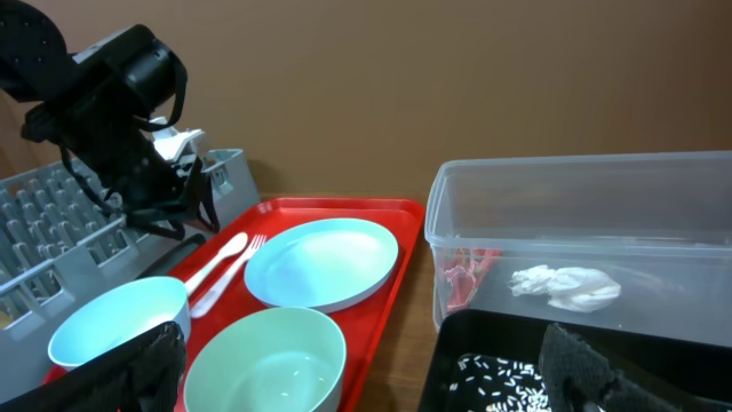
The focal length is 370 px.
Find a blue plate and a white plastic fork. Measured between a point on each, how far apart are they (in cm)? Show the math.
Blue plate: at (321, 267), depth ~ 45.4 cm
White plastic fork: at (204, 303), depth ~ 41.8 cm
Offset in the image plane ~ 13.4 cm
Depth offset = 45.4 - 41.8 = 3.6 cm
Straight-line distance = sqrt(offset in the image plane**2 + depth offset**2) = sqrt(13.4**2 + 3.6**2) = 13.9 cm
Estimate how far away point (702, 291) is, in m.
0.251
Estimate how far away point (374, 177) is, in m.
0.643
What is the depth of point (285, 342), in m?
0.331
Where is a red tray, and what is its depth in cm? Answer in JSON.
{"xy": [276, 215], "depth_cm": 61.4}
